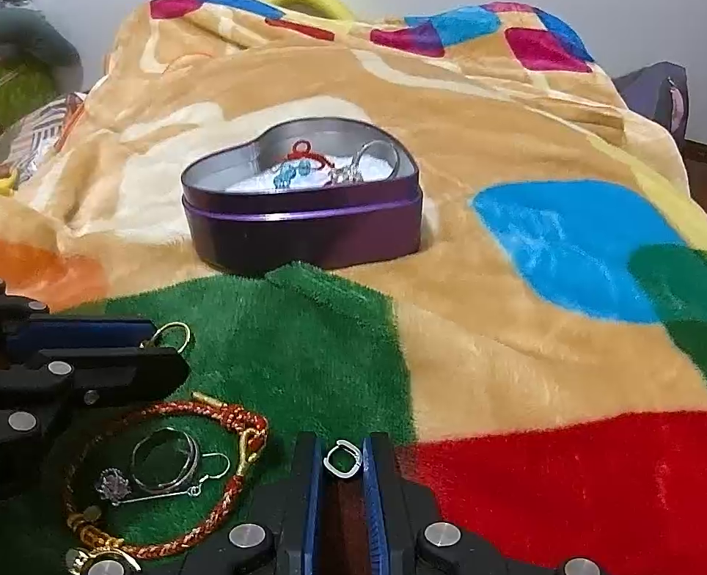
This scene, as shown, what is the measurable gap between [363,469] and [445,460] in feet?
0.07

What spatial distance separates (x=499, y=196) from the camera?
8.15 inches

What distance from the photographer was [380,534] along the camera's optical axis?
77 mm

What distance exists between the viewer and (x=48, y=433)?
86 mm

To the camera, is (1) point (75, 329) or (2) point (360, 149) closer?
(1) point (75, 329)

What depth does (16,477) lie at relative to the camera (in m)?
0.07

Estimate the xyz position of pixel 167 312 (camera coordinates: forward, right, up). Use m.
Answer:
(0.167, -0.073, -0.009)

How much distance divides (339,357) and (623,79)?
4.725 ft

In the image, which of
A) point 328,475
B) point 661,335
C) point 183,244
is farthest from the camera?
point 183,244

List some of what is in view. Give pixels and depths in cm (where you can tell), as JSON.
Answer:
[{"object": "small silver ring", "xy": [343, 460]}, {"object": "red-and-gold braided bracelet", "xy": [202, 526]}, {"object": "bright patchwork blanket", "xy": [532, 321], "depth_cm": 14.3}]

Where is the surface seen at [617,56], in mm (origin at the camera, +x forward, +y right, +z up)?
(1135, 841, 762)

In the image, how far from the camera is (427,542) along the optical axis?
7.2 cm

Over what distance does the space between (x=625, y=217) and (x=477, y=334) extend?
0.12 m

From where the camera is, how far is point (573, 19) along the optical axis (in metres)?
1.09

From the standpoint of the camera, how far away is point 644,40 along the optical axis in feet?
3.49

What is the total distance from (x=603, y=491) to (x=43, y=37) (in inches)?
73.84

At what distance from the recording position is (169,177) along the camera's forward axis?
0.25 m

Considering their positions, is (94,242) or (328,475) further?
(94,242)
